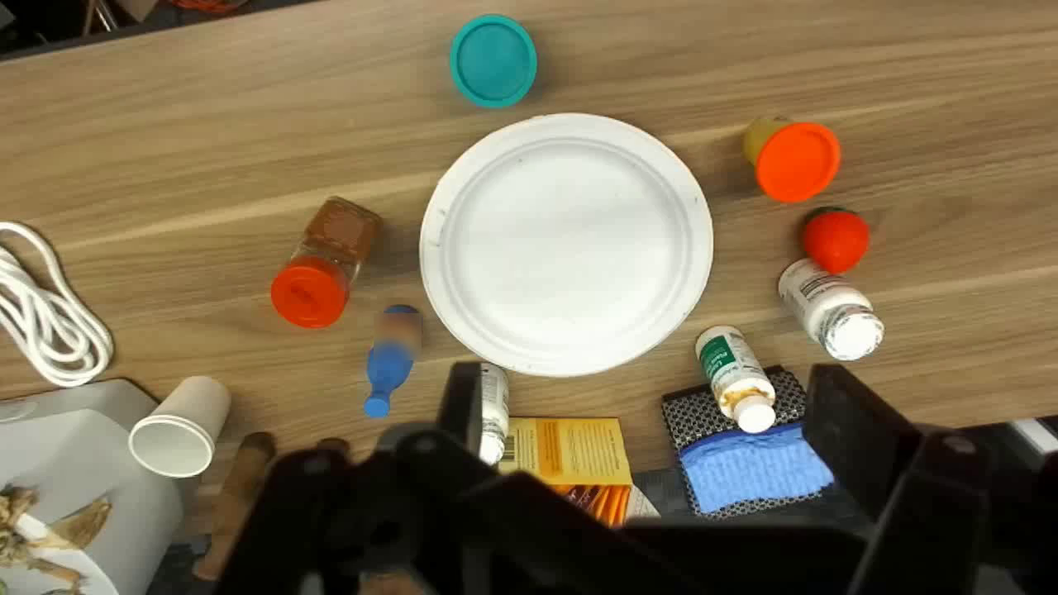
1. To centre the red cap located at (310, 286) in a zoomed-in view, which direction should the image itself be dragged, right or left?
right
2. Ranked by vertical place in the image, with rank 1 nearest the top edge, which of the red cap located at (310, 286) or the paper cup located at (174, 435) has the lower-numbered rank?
the red cap
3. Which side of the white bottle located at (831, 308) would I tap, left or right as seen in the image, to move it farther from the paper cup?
left
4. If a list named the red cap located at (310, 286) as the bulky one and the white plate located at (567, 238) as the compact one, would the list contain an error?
yes
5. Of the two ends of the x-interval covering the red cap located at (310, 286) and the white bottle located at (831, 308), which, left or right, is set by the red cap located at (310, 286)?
left
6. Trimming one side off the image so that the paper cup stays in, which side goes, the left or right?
right
